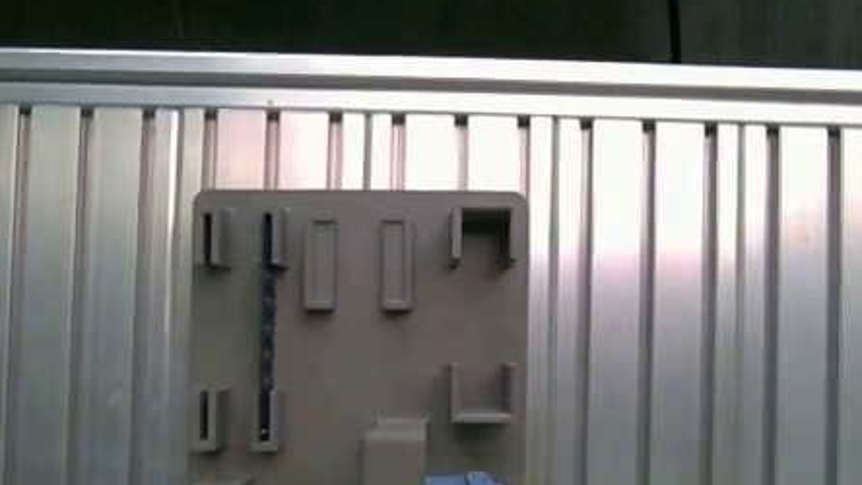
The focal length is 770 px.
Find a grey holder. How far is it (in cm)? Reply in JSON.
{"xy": [362, 317], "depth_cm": 46.7}
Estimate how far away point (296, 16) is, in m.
1.285
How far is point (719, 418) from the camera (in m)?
0.480
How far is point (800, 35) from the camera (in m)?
1.290
